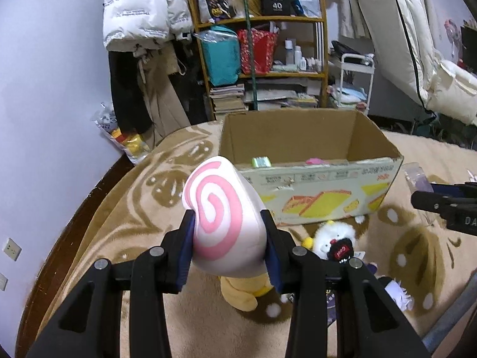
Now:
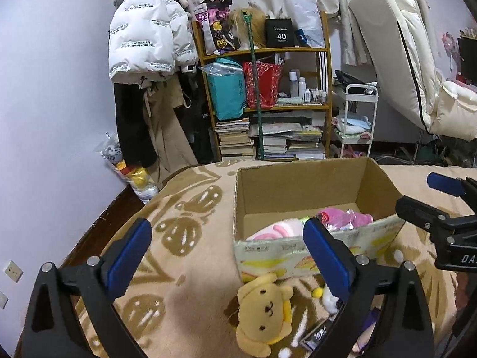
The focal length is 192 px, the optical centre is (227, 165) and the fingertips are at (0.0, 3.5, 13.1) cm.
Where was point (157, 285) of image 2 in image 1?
[145, 237]
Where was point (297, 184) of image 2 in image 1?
[285, 132]
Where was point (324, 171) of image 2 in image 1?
[312, 120]
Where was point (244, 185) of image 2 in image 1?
[232, 130]
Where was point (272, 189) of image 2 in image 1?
[260, 136]
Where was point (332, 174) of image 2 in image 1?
[320, 124]
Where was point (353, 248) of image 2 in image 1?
[344, 193]
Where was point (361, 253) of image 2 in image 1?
[352, 201]
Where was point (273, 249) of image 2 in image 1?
[257, 181]
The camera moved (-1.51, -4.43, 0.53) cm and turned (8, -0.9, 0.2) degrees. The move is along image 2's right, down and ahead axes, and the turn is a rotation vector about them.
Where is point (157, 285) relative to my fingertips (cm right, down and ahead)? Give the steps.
In image 1: (145, 237)
Lens distortion: too large to triangulate
Depth ≈ 26.3 cm
Right of the camera ≈ -11.9 cm
Down from the camera ≈ 20.3 cm
Offset = (right, down, depth) - fingertips = (-11.9, 20.3, 26.3) - (0.0, 3.5, 13.1) = (-11.9, 16.8, 13.2) cm
Between the fingers? no
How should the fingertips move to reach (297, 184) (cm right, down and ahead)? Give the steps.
In image 1: (285, 132)
Lens distortion: too large to triangulate
Depth ≈ 31.1 cm
Right of the camera ≈ 11.8 cm
Down from the camera ≈ 3.2 cm
Offset = (right, down, depth) - fingertips = (11.8, 3.2, 31.1) - (0.0, 3.5, 13.1) = (11.8, -0.3, 18.0) cm
Between the fingers? no
